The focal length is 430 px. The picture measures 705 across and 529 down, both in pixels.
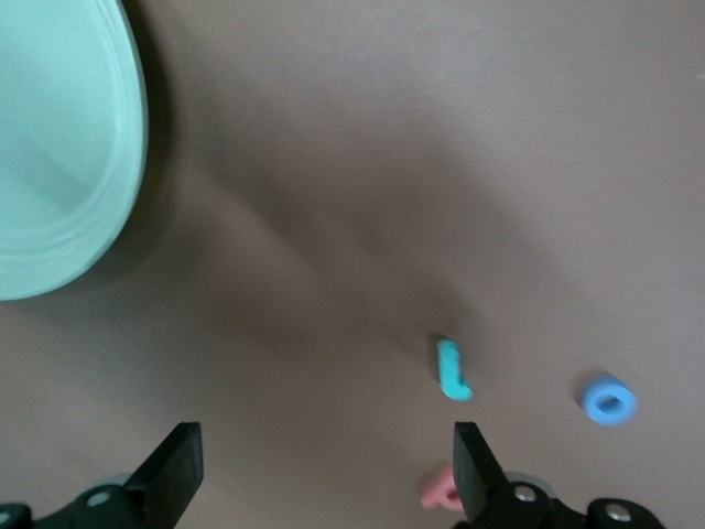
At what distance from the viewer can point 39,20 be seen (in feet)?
0.59

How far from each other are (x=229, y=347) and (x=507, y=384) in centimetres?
15.5

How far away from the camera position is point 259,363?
0.796ft

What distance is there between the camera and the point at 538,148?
0.19 meters

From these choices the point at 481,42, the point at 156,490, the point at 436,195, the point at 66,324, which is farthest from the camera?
the point at 66,324

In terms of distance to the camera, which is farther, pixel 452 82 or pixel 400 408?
pixel 400 408

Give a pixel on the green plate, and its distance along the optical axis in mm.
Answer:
[54,153], 201 mm

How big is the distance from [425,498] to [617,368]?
0.14 metres

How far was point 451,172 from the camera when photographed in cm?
19.3

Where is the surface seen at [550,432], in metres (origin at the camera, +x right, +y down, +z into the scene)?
(0.111, 0.093, 0.242)

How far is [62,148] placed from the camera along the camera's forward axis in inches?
7.85

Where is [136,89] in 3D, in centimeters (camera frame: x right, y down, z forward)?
(-8.7, -7.1, 16.7)

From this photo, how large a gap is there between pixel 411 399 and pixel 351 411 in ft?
0.12

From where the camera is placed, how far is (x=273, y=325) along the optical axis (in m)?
0.23

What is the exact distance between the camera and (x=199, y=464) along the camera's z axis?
0.15 m

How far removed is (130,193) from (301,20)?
10.2 cm

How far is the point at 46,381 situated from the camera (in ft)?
0.86

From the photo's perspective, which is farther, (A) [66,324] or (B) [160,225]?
(A) [66,324]
